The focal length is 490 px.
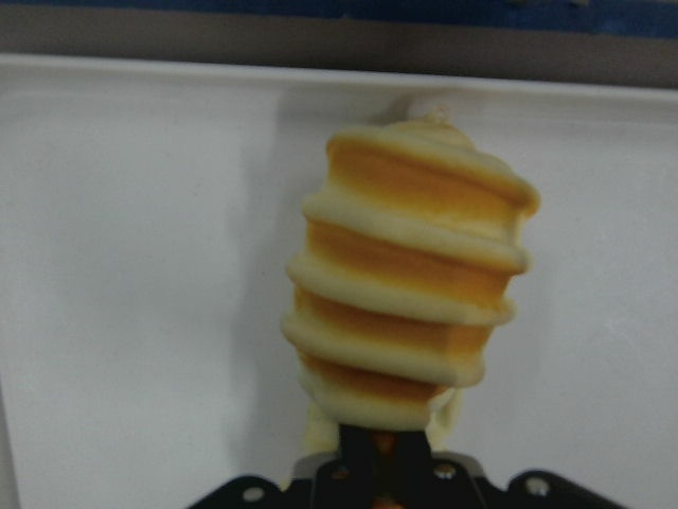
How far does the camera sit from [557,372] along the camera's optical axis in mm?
178

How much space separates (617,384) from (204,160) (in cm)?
16.5

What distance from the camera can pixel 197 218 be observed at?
15.9cm

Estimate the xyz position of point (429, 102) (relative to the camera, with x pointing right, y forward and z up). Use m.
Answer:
(0.027, 0.150, 0.046)

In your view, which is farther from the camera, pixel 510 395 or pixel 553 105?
pixel 510 395

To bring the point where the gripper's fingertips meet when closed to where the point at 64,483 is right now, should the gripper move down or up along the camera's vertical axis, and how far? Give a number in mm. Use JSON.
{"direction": "down", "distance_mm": 29}

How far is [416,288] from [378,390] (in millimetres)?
29

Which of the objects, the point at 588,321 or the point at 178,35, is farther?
the point at 588,321

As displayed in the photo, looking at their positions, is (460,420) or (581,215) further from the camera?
(460,420)

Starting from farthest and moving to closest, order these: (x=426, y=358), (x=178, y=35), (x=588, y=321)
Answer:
(x=588, y=321) > (x=178, y=35) > (x=426, y=358)

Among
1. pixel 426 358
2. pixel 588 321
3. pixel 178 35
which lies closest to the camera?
pixel 426 358

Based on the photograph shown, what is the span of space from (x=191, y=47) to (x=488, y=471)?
0.596ft

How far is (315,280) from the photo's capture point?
0.410ft

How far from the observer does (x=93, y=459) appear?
183 millimetres

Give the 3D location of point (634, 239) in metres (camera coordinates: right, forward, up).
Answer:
(0.098, 0.165, 0.005)

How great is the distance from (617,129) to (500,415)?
0.348 feet

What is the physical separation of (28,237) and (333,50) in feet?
0.375

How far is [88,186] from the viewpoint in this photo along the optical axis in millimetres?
156

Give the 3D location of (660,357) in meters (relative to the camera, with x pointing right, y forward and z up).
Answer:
(0.115, 0.177, -0.037)

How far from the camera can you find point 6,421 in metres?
0.177

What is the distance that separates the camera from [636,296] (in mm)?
170

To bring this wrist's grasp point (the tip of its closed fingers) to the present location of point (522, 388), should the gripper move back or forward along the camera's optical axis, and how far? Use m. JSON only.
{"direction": "forward", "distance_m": 0.019}

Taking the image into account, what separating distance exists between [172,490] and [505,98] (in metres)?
0.183

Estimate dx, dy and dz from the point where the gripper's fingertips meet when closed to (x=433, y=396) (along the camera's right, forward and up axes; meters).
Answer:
(0.013, -0.029, 0.020)

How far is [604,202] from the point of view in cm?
16.1

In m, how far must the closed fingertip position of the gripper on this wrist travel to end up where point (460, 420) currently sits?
0.039

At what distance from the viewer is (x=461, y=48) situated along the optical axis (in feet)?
0.486
